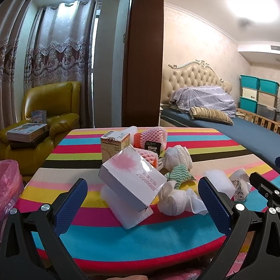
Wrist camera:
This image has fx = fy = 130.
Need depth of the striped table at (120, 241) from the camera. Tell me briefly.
The depth at the striped table at (120, 241) is 160 mm.
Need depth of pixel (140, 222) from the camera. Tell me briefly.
The depth at pixel (140, 222) is 196 mm.
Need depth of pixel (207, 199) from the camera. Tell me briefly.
The depth at pixel (207, 199) is 85 mm.
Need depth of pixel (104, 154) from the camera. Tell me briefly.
The depth at pixel (104, 154) is 291 mm.
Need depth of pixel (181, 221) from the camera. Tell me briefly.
The depth at pixel (181, 221) is 194 mm.
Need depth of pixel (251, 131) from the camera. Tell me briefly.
The depth at pixel (251, 131) is 1214 mm.
